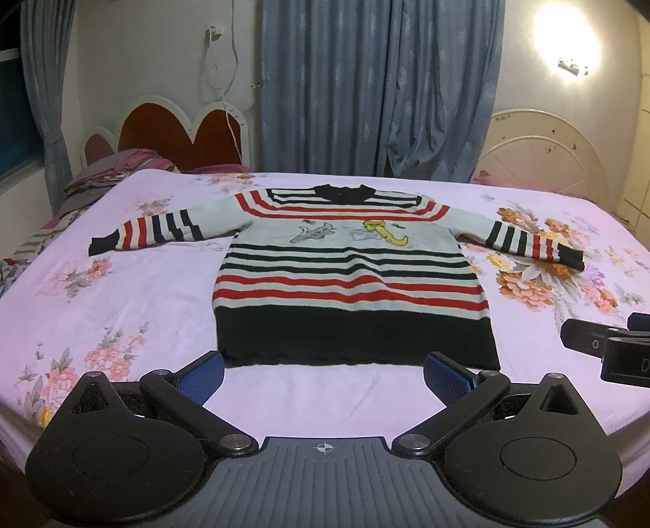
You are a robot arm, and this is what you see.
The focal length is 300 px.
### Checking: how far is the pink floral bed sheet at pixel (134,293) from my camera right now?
43.8 centimetres

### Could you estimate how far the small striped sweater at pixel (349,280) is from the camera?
48.3 centimetres

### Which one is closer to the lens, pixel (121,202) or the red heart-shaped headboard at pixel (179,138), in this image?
pixel (121,202)

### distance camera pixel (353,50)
144.4 centimetres

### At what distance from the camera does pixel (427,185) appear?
88.6 centimetres

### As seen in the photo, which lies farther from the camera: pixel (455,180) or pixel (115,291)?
pixel (455,180)

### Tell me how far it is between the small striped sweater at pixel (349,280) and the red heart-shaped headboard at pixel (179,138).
192.6 centimetres

